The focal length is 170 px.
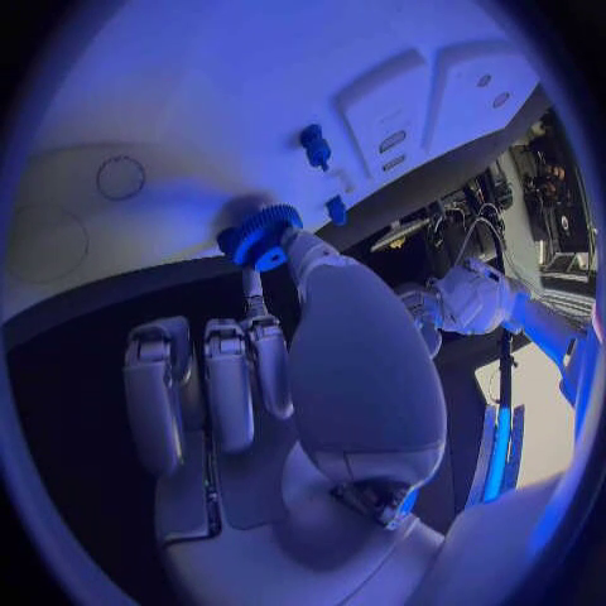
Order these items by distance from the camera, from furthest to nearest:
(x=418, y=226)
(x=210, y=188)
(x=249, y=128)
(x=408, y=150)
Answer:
(x=418, y=226) → (x=408, y=150) → (x=210, y=188) → (x=249, y=128)

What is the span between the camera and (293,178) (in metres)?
0.115

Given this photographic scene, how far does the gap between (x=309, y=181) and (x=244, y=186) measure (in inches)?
2.23

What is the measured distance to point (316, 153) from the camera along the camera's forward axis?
8.0 centimetres

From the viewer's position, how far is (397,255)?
2.062m

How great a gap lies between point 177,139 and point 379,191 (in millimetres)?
233

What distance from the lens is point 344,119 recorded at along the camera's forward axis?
7.5cm

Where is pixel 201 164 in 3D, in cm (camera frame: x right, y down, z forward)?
(-4.9, -5.6, 6.7)

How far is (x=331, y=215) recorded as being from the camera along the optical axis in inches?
7.01

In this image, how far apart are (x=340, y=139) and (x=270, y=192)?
0.060 metres

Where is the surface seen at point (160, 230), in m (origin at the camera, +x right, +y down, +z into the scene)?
(-0.093, -0.039, 0.089)

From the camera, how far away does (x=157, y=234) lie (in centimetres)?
8.9

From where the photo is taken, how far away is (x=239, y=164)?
0.081 m

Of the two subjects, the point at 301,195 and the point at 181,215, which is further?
the point at 301,195

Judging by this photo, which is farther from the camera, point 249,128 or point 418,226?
point 418,226

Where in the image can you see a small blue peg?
(314, 145)

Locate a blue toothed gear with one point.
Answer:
(260, 234)

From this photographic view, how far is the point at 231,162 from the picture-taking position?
0.077m

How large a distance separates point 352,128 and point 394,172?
4.36 inches
